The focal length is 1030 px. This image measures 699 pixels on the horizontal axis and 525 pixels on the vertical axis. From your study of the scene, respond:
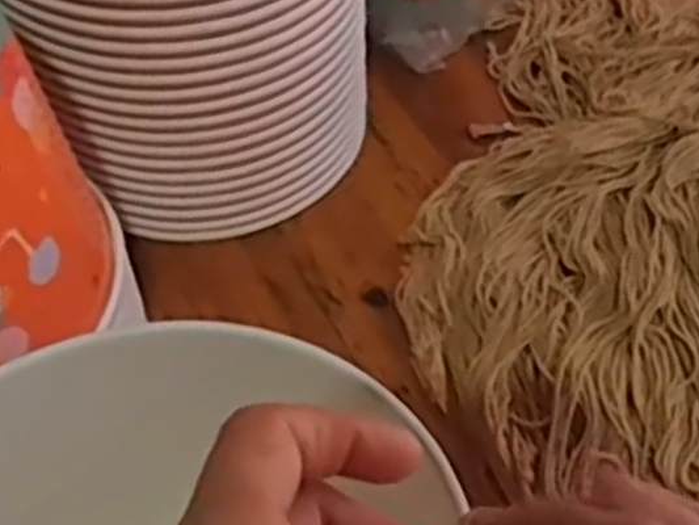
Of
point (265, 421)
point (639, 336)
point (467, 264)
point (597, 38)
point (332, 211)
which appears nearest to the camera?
point (265, 421)

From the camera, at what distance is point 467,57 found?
59.6 cm

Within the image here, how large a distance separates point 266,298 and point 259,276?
14 mm

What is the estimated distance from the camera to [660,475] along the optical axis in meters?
0.395

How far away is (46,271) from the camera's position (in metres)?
0.368

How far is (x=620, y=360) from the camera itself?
424 mm

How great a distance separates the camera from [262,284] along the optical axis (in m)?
0.489

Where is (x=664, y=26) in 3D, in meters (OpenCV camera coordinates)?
(0.175, -0.132, 0.557)

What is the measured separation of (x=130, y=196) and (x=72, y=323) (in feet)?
0.383

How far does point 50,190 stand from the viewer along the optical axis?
1.202 ft

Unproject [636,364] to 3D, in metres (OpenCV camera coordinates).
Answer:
(0.121, 0.043, 0.423)

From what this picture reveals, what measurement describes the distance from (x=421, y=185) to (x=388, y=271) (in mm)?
59

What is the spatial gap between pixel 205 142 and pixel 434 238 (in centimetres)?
11.3

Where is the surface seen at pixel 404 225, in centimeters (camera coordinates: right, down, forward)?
(2.8, -1.8, 51.0)

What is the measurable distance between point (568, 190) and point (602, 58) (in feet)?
0.416

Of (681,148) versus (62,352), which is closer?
(62,352)

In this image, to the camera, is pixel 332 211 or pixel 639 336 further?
pixel 332 211

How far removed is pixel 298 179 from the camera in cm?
50.2

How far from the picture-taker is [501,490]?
1.354ft

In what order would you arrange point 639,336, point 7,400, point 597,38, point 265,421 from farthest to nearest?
point 597,38 > point 639,336 > point 7,400 > point 265,421

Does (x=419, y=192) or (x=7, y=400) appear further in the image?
(x=419, y=192)

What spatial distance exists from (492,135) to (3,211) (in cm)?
28.5

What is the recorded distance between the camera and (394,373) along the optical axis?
45.5 cm
